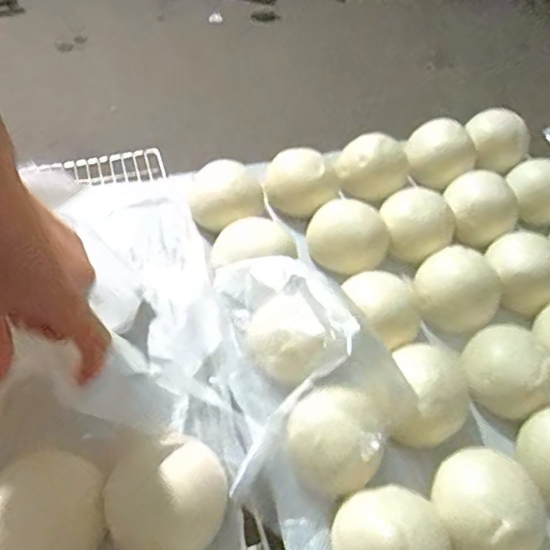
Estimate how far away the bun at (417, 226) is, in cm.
59.6
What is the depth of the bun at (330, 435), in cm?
42.0
